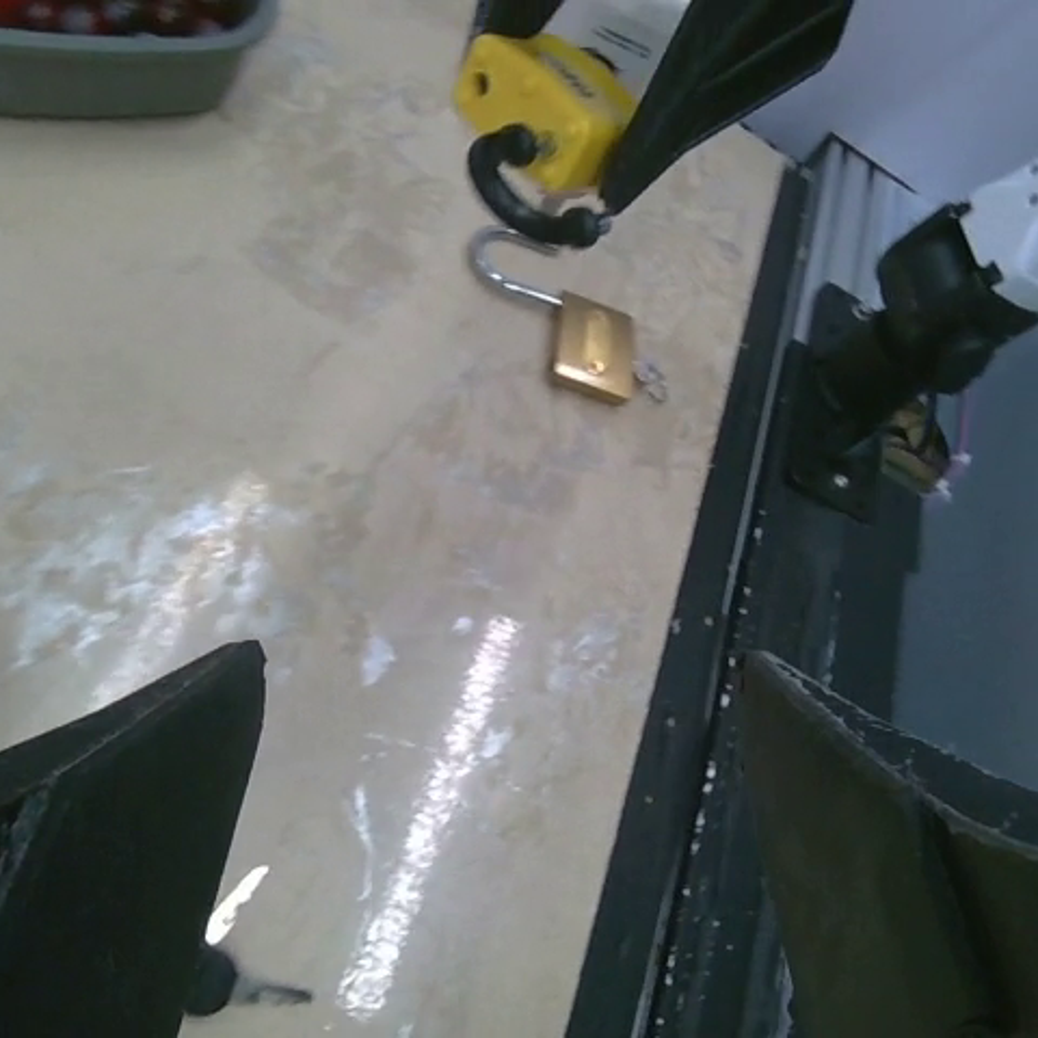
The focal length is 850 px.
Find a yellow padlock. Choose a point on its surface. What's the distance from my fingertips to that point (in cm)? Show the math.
Where the fingertips would meet: at (494, 665), depth: about 14.8 cm
Yellow padlock: at (543, 85), depth: about 22.0 cm
Forward = object depth - fingertip depth = 22.0 - 14.8 = 7.2 cm
Right of the fingertips: about 0.9 cm
Down from the fingertips: about -14.0 cm
Distance = sqrt(forward^2 + right^2 + down^2) = sqrt(7.2^2 + 0.9^2 + (-14.0)^2) = 15.8 cm
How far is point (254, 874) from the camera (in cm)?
33.4
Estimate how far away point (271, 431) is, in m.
0.415
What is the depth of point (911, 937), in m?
0.080
